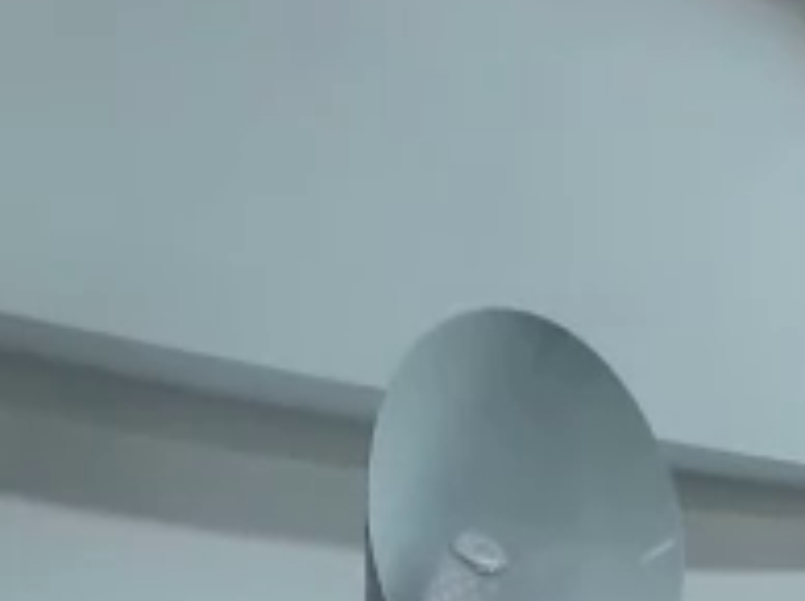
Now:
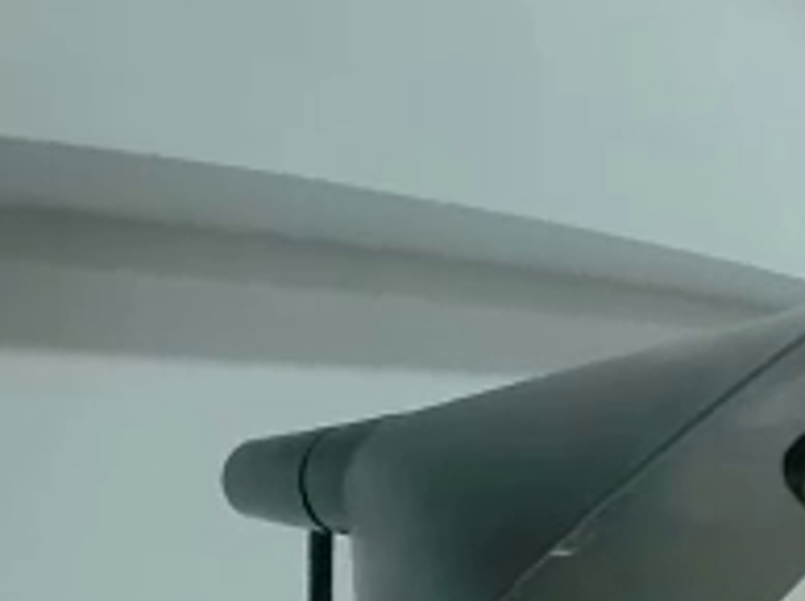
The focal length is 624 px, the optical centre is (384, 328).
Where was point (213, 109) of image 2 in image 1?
[297, 314]
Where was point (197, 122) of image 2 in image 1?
[280, 326]
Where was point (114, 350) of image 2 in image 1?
[183, 519]
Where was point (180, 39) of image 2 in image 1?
[271, 239]
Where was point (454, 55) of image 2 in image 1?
[533, 255]
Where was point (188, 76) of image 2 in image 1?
[276, 279]
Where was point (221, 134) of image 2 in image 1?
[303, 340]
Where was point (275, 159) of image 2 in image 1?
[352, 367]
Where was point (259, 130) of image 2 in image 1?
[339, 336]
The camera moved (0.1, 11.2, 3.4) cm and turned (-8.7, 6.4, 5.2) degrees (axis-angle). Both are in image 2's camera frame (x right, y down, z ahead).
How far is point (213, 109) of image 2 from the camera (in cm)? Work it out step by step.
In image 1: (297, 314)
Lens distortion: too large to triangulate
Depth ≈ 56.2 cm
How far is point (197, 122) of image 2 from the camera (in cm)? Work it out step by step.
In image 1: (280, 326)
Lens distortion: too large to triangulate
Depth ≈ 55.2 cm
